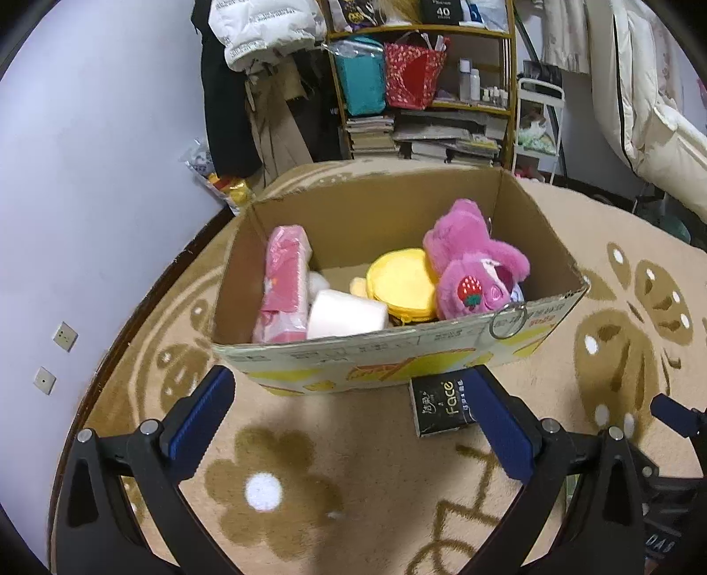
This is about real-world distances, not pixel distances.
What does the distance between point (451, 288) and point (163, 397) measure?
322 millimetres

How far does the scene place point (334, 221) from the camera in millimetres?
256

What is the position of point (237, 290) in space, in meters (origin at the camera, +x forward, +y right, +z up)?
(0.194, -0.085, -0.001)

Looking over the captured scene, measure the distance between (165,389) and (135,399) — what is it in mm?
59

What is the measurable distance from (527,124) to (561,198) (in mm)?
721

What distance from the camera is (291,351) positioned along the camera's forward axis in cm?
14.3

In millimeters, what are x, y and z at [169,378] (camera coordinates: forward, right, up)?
(263, -218, -108)

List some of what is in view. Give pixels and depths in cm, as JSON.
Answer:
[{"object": "open cardboard box", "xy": [398, 358], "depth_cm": 16.8}, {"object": "black tissue pack", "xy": [442, 407], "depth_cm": 18.5}, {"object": "pink pack", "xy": [287, 283], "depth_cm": 22.2}, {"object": "white tissue roll", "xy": [347, 316], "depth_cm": 18.1}, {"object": "pink plush toy", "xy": [473, 261], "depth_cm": 16.8}, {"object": "yellow round pouch", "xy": [402, 283], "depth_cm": 23.2}]

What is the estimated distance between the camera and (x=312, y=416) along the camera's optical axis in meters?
0.216

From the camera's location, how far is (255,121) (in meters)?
0.869

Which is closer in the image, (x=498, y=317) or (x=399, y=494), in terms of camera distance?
(x=498, y=317)

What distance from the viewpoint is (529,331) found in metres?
0.162

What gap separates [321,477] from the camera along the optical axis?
18.0 centimetres

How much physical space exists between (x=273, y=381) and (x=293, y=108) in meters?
1.099

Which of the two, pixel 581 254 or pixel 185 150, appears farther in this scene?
pixel 185 150

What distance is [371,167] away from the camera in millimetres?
497

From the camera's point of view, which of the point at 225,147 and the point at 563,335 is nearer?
the point at 563,335

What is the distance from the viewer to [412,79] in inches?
28.41
